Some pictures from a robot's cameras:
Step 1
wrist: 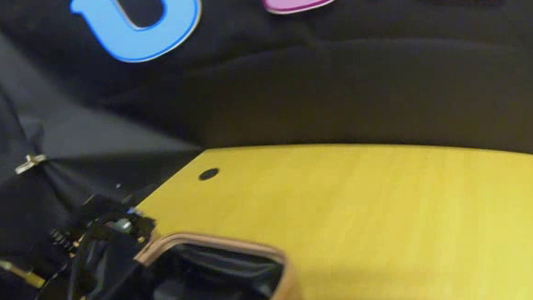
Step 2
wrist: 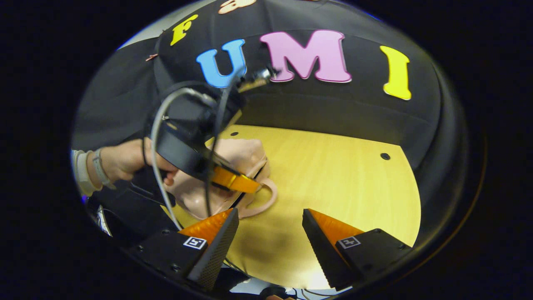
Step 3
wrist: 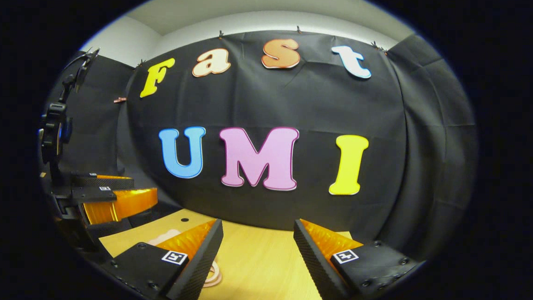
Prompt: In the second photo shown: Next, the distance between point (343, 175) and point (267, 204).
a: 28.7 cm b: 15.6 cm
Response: a: 28.7 cm

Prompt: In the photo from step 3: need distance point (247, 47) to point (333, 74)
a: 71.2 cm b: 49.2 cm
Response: b: 49.2 cm

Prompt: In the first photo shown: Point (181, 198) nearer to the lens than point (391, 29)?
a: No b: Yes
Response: a: No

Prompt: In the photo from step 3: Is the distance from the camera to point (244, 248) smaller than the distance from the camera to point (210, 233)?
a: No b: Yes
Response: a: No

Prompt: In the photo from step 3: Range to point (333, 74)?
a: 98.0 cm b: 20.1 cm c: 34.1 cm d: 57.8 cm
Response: d: 57.8 cm

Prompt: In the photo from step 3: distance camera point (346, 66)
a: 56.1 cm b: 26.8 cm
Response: a: 56.1 cm

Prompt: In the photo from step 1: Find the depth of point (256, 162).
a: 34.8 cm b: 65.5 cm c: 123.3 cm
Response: b: 65.5 cm

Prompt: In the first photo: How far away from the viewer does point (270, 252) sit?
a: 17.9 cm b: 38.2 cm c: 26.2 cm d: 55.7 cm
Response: c: 26.2 cm

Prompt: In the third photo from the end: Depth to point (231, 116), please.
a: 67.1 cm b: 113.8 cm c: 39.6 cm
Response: a: 67.1 cm

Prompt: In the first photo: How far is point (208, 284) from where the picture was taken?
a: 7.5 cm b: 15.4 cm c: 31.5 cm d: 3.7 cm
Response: c: 31.5 cm

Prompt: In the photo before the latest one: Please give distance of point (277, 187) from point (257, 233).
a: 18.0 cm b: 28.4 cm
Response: a: 18.0 cm

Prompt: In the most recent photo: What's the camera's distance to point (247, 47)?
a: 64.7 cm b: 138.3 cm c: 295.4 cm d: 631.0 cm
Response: a: 64.7 cm

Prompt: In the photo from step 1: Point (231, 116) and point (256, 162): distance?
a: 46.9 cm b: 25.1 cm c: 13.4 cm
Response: c: 13.4 cm

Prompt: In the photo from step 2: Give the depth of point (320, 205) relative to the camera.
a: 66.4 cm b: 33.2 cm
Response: b: 33.2 cm

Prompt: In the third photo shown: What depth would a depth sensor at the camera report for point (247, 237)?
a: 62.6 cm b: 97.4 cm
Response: a: 62.6 cm

